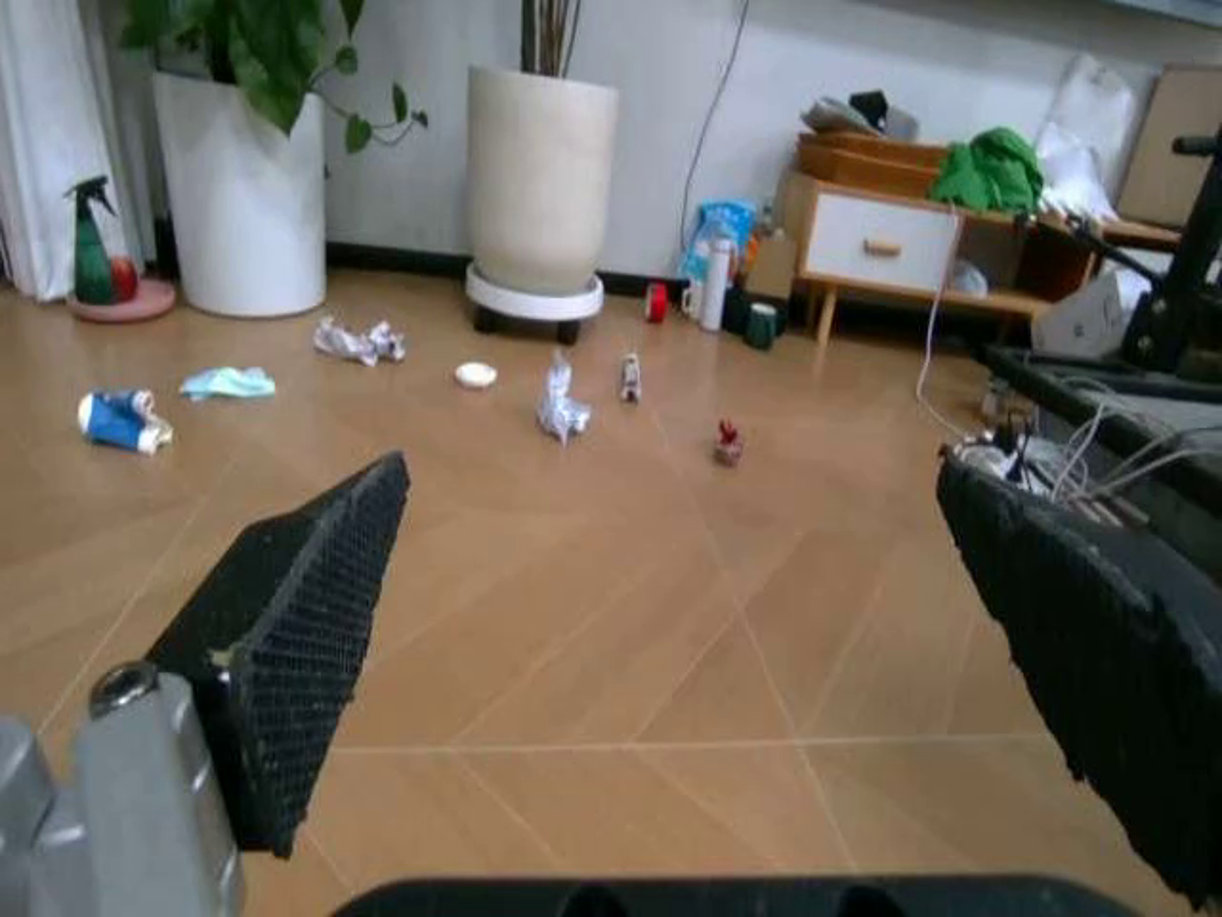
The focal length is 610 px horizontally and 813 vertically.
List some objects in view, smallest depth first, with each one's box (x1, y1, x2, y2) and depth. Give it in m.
1. light blue cloth: [179, 367, 275, 401], 1.159 m
2. small red toy: [714, 420, 745, 468], 1.205 m
3. green spray bottle: [65, 176, 115, 304], 1.333 m
4. white round lid: [454, 361, 496, 390], 1.349 m
5. crumpled white paper: [313, 315, 405, 367], 1.368 m
6. white plant pot: [155, 73, 327, 317], 1.400 m
7. white plant pot: [468, 67, 619, 296], 1.452 m
8. white thermos bottle: [701, 237, 735, 332], 1.853 m
9. wooden tv cabinet: [781, 172, 1178, 348], 1.857 m
10. red tape roll: [645, 283, 668, 323], 1.872 m
11. green cloth: [930, 128, 1044, 212], 1.916 m
12. blue plastic bag: [680, 201, 756, 283], 1.956 m

